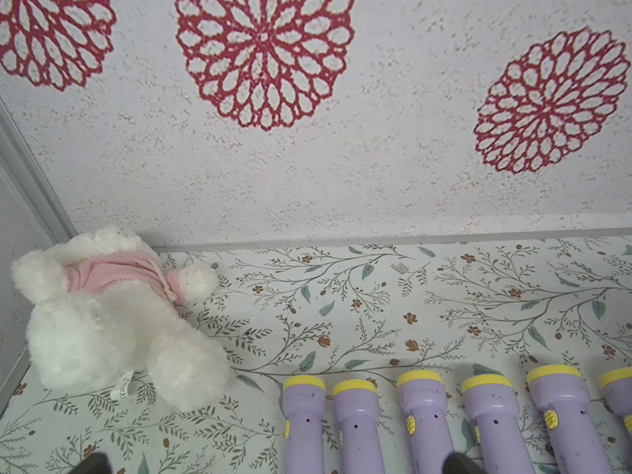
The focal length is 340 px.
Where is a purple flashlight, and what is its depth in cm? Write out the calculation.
Pixel: (354, 394)
Endpoints: (342, 460), (382, 455)
Span in pixels = √((382 − 342)² + (460 − 455)²) = 40 px
Actual span ≈ 3.6 cm
Distance = focal length × actual span ÷ span in pixels = 340 × 3.6 ÷ 40 = 30.6 cm
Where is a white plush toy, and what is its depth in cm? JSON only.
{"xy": [107, 328], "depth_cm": 27.8}
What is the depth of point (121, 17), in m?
0.398
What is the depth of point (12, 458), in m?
0.376
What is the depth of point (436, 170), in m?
0.499
